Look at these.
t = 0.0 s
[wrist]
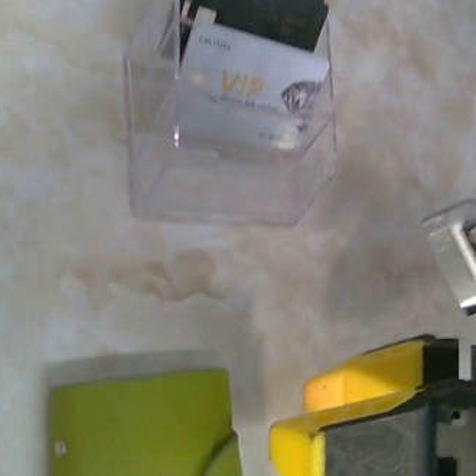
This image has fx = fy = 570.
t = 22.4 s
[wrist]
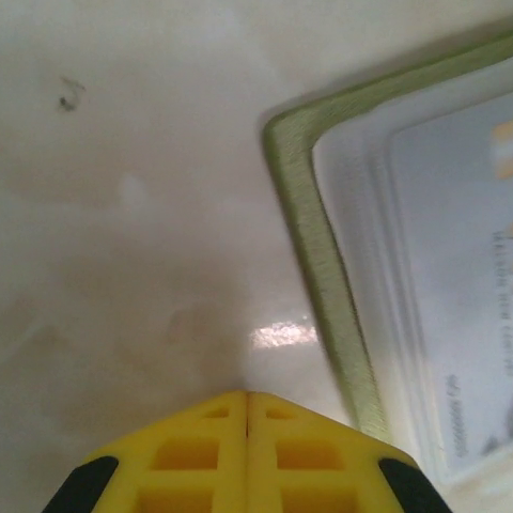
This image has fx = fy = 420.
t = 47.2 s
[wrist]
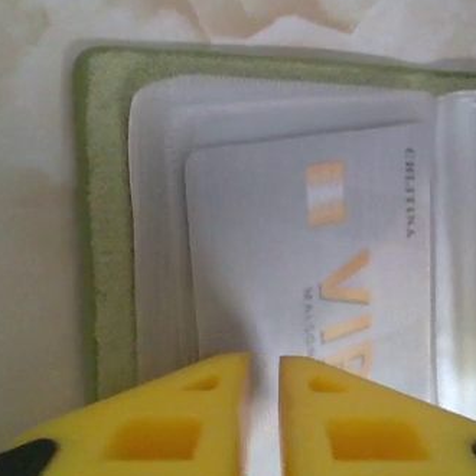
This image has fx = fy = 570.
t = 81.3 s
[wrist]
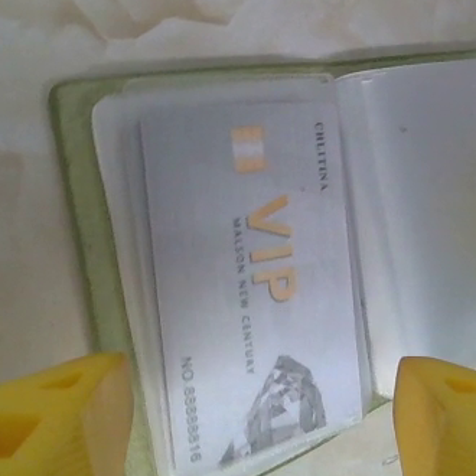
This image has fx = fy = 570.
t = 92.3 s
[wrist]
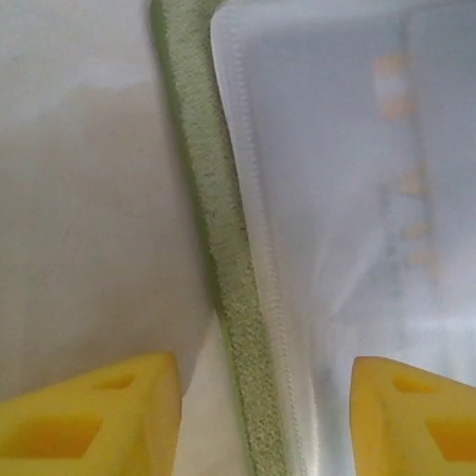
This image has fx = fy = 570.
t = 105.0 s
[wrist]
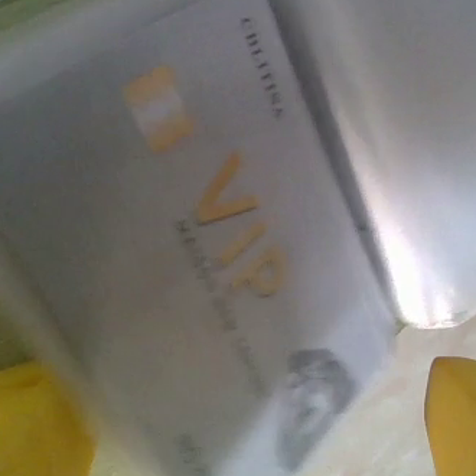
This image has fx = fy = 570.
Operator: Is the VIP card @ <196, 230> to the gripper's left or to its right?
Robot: Left.
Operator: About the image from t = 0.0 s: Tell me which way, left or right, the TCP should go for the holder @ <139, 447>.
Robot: Left.
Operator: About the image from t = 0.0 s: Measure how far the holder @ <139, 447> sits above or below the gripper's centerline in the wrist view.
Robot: Down 12.7 cm.
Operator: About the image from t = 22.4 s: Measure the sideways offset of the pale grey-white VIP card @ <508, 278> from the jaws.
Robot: Right 6.9 cm.
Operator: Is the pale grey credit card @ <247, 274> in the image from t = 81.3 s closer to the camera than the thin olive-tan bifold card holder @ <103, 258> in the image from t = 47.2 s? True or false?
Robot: False.
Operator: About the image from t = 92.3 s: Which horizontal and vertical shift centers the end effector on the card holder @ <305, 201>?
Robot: Right 0.7 cm and up 2.4 cm.
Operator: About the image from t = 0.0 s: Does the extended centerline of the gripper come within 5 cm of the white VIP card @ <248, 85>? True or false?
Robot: True.
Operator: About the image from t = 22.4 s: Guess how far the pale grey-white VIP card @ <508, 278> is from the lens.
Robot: ~11.1 cm.
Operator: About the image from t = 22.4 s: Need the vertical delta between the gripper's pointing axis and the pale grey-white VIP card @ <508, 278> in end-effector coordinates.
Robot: Up 1.9 cm.
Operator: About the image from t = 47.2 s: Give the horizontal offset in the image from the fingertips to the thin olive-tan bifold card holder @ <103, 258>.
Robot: Left 2.5 cm.
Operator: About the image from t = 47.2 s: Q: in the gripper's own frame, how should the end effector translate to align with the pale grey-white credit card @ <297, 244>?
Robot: Right 0.6 cm and up 1.4 cm.
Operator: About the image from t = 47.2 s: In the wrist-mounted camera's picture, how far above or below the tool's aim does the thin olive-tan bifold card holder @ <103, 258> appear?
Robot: Up 2.1 cm.
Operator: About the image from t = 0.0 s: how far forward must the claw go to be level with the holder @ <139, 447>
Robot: ~8.8 cm.
